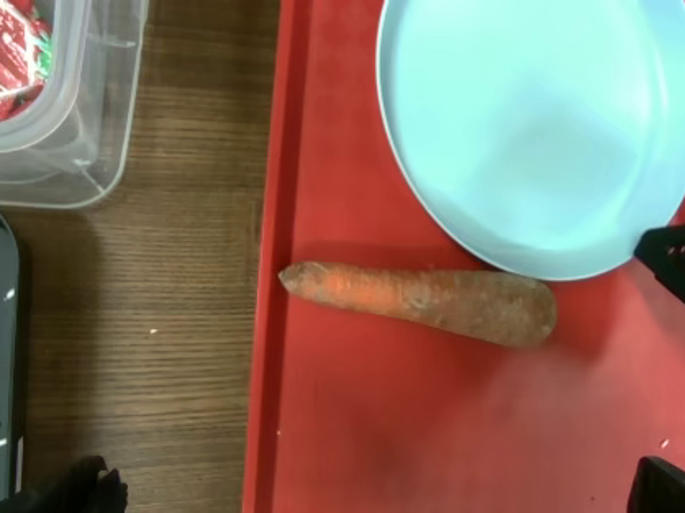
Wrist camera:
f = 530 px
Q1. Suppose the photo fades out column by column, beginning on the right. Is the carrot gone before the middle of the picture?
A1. Yes

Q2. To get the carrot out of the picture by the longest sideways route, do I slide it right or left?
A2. Left

